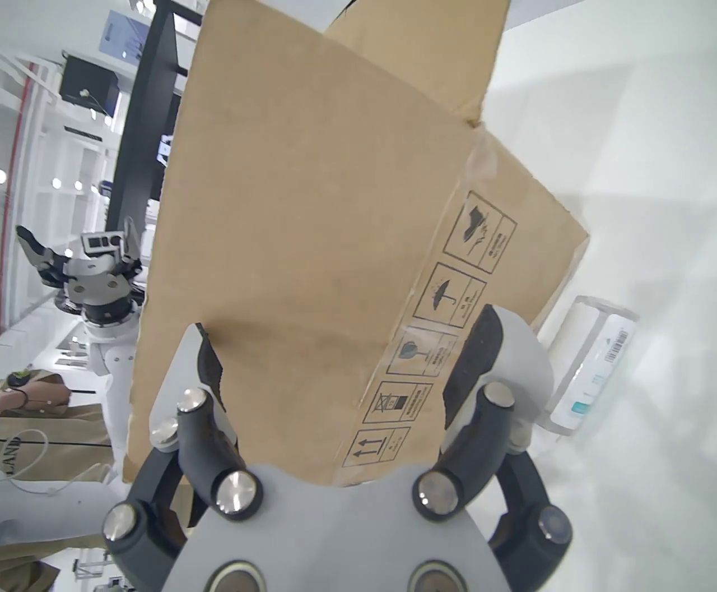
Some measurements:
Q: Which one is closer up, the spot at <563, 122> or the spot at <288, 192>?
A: the spot at <288, 192>
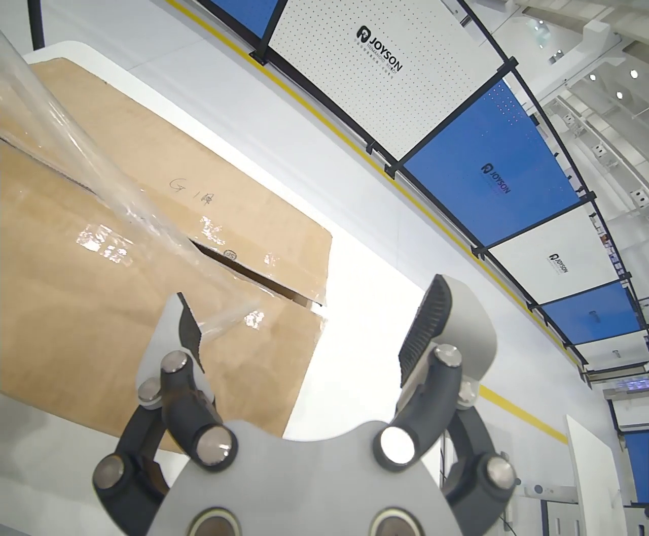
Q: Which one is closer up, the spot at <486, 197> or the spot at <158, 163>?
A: the spot at <158, 163>
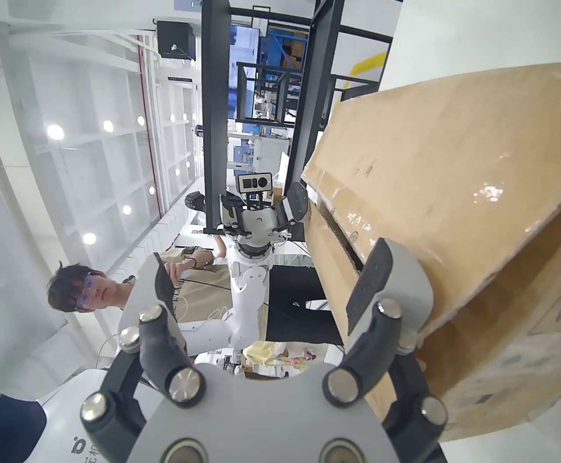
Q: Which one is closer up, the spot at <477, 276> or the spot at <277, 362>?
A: the spot at <477, 276>
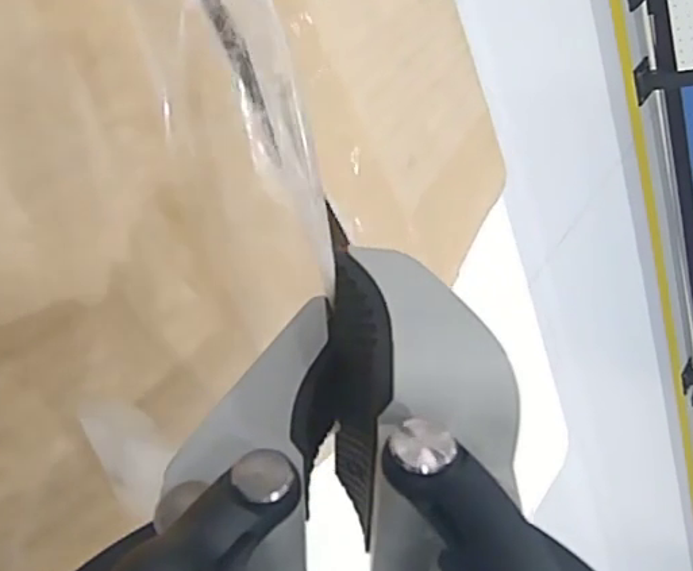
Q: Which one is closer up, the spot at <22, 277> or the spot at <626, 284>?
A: the spot at <22, 277>
